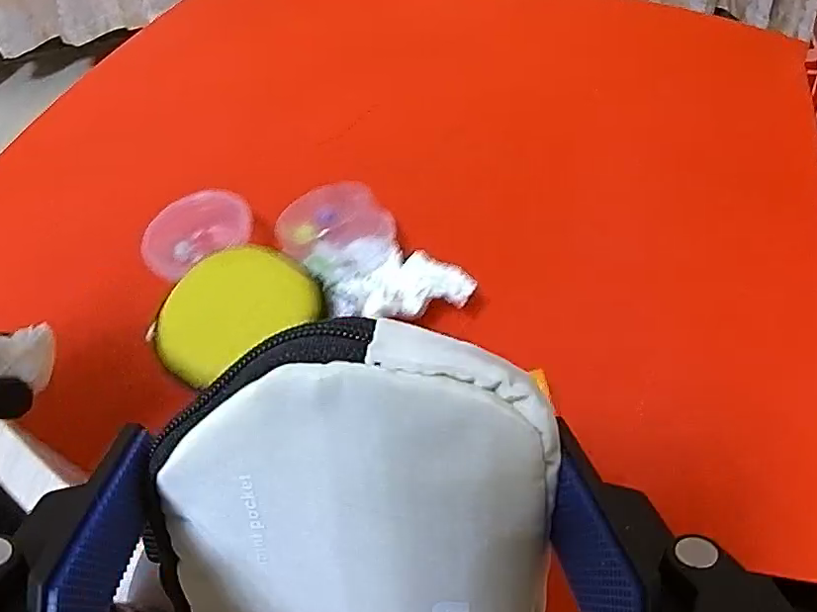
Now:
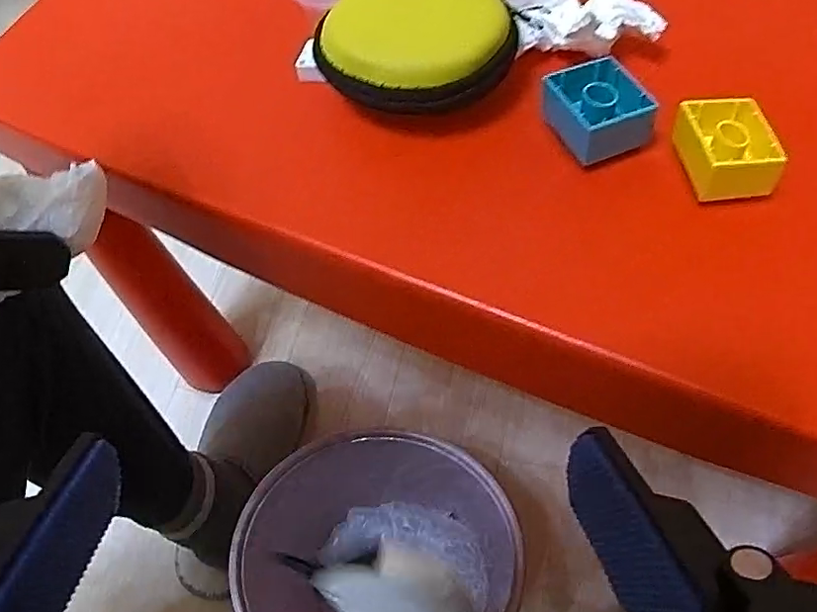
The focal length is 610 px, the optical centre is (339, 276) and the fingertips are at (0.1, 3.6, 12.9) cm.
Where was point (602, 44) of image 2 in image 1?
[410, 315]
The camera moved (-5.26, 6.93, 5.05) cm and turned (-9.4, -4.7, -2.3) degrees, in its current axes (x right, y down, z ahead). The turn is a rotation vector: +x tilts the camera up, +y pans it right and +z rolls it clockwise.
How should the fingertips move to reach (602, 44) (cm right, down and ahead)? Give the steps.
Same point in image 1: (410, 315)
Lens distortion: too large to triangulate
Estimated depth ≈ 22.2 cm
Right of the camera ≈ 10.9 cm
Down from the camera ≈ -9.6 cm
Offset = (right, down, depth) - fingertips = (10.9, -9.6, 22.2) - (0.1, 3.6, 12.9) = (10.8, -13.2, 9.3) cm
Is that point where the fingertips would close? no
